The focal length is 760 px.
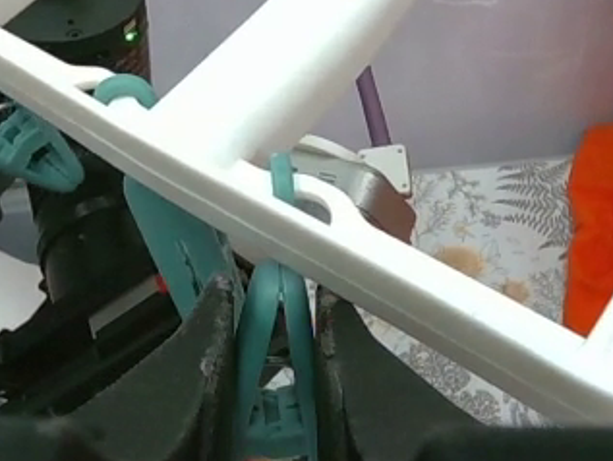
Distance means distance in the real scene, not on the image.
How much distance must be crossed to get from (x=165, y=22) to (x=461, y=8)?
27.0cm

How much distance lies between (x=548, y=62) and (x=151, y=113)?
62.7cm

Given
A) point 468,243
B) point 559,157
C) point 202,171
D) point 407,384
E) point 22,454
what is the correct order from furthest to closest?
point 559,157, point 468,243, point 202,171, point 407,384, point 22,454

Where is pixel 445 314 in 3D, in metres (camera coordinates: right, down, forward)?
(0.021, 0.013, 0.117)

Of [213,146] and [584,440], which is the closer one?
[584,440]

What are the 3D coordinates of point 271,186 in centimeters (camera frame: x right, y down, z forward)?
(-0.6, -0.7, 12.8)

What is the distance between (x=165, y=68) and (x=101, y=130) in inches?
24.30

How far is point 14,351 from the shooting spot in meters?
0.26

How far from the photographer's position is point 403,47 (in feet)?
2.28

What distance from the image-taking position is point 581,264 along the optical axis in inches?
23.67

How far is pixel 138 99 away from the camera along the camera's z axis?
14.4cm

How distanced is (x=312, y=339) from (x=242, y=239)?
2.2 cm

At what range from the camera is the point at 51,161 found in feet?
0.88

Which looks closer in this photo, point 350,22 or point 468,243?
point 350,22

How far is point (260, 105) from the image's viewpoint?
0.448 feet

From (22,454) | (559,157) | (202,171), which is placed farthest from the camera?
(559,157)

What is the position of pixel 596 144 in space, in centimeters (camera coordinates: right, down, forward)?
(26.9, -8.0, 70.6)

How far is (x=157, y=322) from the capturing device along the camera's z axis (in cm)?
24.7

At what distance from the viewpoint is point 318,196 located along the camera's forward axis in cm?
12.6

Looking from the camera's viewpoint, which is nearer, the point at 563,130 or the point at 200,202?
the point at 200,202

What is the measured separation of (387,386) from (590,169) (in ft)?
2.11

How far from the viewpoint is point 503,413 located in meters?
0.54
